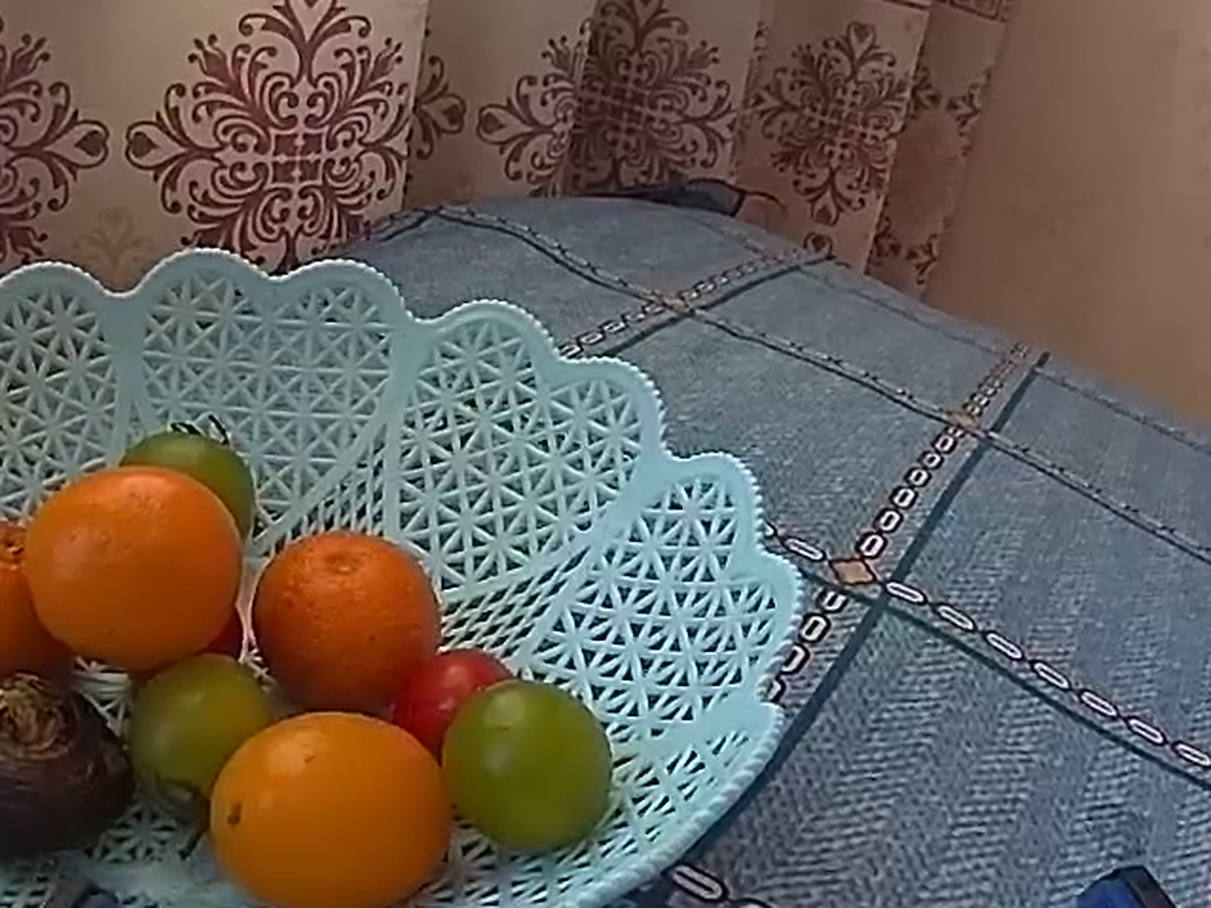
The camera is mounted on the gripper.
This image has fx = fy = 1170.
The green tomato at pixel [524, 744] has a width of 3 centimeters.
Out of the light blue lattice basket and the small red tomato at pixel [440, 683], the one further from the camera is the light blue lattice basket.
